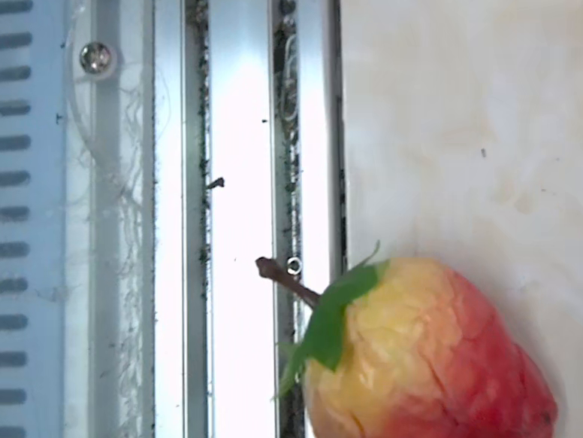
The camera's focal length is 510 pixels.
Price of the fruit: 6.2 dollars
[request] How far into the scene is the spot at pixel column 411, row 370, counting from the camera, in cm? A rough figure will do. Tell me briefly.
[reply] Maybe 11 centimetres.
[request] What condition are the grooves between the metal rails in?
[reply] Dirty, with dark debris in them
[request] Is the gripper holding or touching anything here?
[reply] No gripper fingers are in view, and nothing can be seen being held.
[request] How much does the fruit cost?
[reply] 6.2 dollars
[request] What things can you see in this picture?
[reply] A red and yellow fruit with a stem and green leaf, metal rails with dirty grooves, a round-headed screw, a blue slotted panel and a pale, faintly marked surface.
